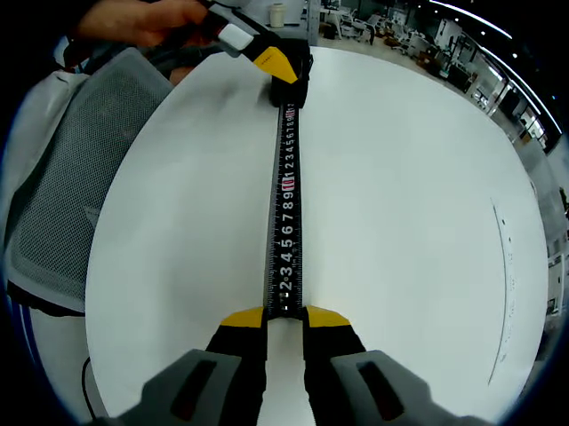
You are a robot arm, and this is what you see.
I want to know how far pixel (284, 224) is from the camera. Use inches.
5.2 in
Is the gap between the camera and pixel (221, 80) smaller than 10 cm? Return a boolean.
false
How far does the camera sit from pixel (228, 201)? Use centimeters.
15.8 cm
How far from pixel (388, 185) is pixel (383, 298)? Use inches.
4.2 in
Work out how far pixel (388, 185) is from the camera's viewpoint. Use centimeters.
16.5 cm
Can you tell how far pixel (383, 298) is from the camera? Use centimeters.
12.7 cm
